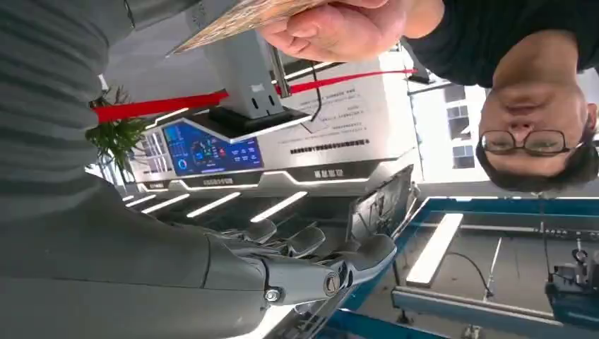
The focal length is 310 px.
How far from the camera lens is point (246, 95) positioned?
1.264 meters

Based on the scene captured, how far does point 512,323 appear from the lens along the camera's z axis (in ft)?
6.214

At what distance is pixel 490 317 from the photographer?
1.975 meters
